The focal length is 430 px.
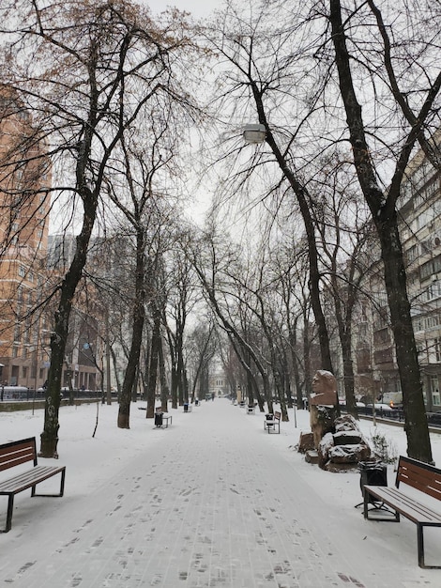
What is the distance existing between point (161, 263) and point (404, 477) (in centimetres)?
1667

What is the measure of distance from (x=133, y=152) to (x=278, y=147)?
3749mm

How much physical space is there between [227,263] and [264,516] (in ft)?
68.8

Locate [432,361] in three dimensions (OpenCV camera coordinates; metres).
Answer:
(18.61, 5.90, 38.06)

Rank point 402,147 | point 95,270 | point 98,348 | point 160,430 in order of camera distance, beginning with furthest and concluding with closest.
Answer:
point 98,348
point 160,430
point 95,270
point 402,147

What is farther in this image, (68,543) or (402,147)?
(402,147)

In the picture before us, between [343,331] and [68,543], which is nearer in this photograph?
[68,543]

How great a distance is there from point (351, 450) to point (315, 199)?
6.17 m

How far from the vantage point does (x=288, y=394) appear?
44938 mm

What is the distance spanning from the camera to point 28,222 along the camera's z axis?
9.26 metres

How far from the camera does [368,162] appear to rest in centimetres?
741

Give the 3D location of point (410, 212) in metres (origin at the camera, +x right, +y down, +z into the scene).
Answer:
(5.62, -2.40, 12.80)

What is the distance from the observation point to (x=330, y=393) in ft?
34.0

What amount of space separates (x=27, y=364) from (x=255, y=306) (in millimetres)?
37423

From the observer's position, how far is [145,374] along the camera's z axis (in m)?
45.7

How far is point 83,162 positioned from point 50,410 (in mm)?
5687

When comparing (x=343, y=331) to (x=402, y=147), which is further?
(x=343, y=331)

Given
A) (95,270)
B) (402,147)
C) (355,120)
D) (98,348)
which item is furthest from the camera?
(98,348)

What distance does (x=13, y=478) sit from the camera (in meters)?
5.74

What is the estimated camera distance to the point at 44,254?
16.4 meters

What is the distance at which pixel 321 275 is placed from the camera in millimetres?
12086

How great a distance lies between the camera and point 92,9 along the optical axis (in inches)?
319

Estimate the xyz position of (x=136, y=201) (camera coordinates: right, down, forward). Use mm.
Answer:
(-2959, -3256, 15250)
